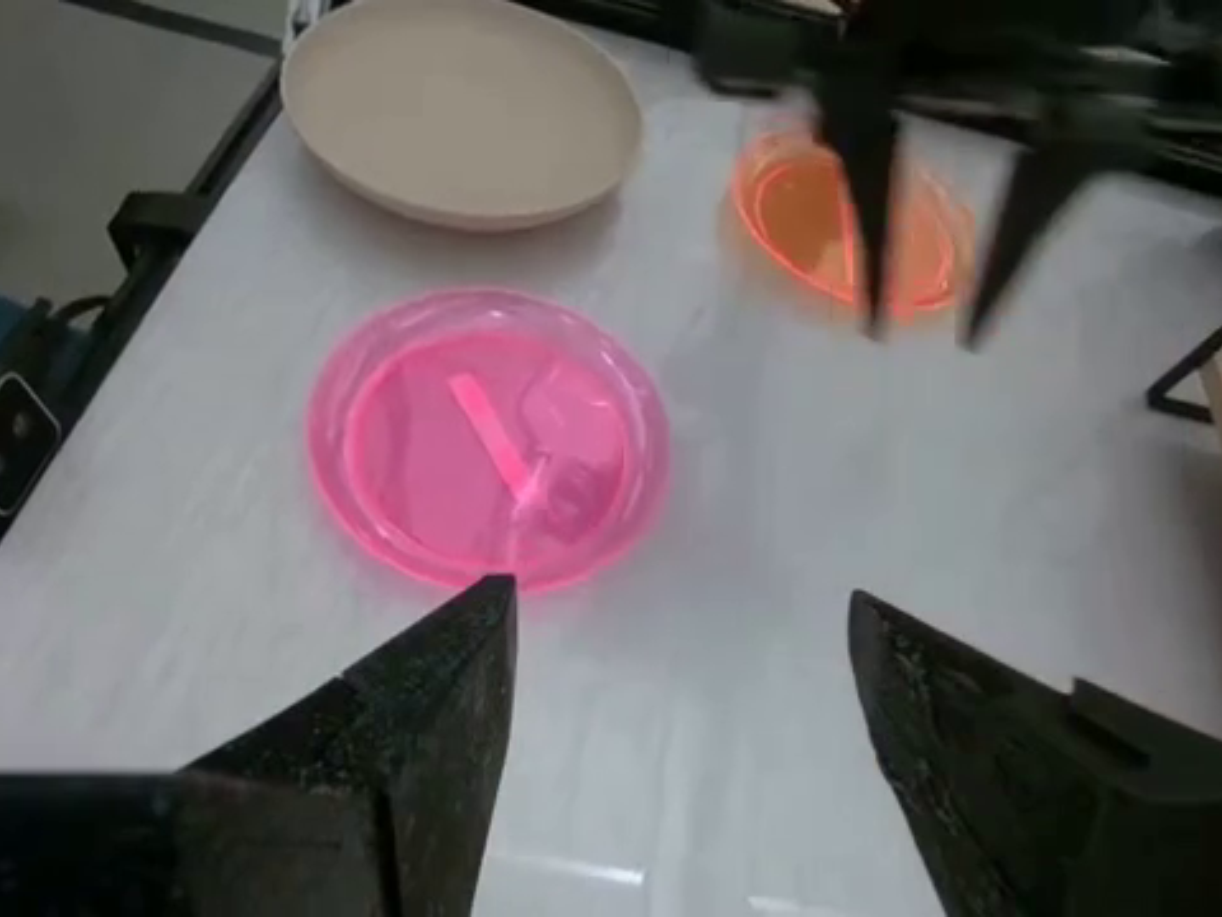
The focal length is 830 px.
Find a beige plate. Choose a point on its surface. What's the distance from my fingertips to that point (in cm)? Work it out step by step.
Where the fingertips would meet: pixel (671, 605), depth ≈ 10.9 cm
Beige plate: pixel (462, 103), depth ≈ 48.8 cm
Forward = object depth - fingertip depth = 48.8 - 10.9 = 37.9 cm
Right of the fingertips ≈ -8.7 cm
Down from the fingertips ≈ -23.2 cm
Total distance = √(forward² + right² + down²) = √(37.9² + (-8.7)² + (-23.2)²) = 45.3 cm
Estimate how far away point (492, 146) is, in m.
0.47
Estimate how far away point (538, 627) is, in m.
0.32
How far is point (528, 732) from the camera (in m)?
0.30
